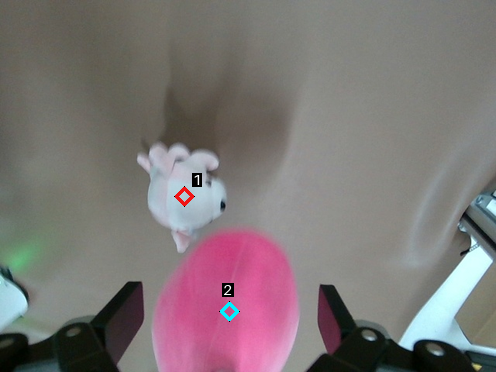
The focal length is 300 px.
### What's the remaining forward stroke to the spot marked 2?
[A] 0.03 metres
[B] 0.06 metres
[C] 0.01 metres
[B]

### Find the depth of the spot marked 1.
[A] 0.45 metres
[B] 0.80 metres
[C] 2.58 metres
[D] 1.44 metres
[A]

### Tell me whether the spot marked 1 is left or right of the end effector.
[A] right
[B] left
[B]

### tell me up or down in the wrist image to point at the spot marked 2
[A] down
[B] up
[A]

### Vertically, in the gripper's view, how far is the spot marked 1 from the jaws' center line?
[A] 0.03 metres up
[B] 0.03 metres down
[A]

